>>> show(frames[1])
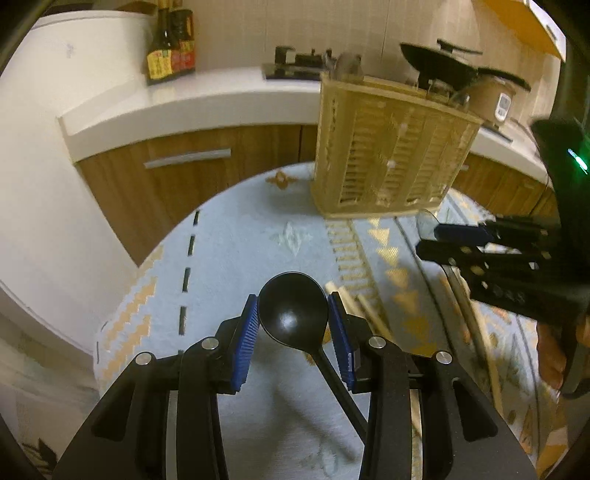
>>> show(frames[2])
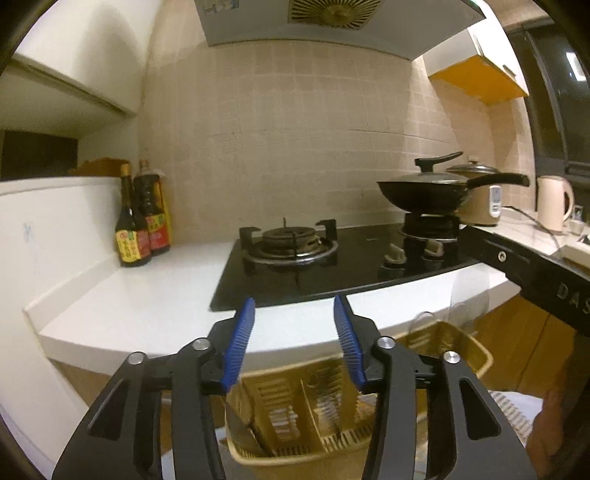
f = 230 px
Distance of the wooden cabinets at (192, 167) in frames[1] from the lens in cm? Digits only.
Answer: 30.9
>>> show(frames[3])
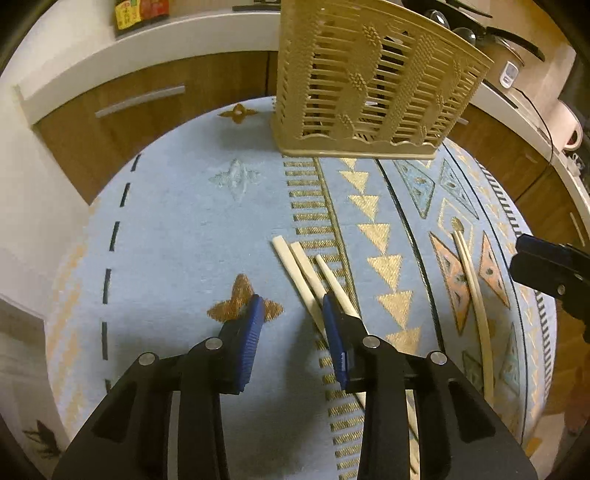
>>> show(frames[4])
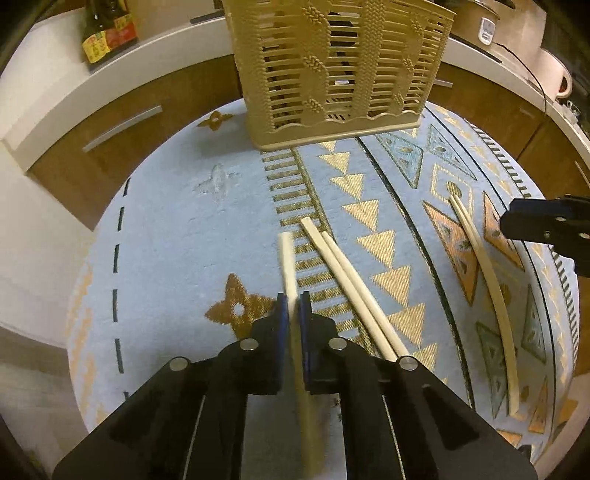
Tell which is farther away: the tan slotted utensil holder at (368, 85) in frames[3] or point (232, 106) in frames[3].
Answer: point (232, 106) in frames[3]
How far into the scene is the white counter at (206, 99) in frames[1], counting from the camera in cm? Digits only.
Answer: 22.8
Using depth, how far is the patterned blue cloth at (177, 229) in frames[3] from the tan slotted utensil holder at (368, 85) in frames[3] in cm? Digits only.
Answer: 17.2
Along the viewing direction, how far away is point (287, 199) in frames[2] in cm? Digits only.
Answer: 75.9
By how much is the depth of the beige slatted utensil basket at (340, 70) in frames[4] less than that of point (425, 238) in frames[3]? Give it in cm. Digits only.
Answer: 3.6
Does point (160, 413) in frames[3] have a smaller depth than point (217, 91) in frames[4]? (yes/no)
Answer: yes
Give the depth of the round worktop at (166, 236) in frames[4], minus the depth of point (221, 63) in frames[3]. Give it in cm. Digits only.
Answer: -3.8
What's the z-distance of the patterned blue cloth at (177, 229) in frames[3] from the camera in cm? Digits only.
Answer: 14.4
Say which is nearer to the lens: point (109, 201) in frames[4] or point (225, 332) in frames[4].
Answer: point (225, 332) in frames[4]
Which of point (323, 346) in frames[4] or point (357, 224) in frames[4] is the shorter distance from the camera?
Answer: point (323, 346) in frames[4]
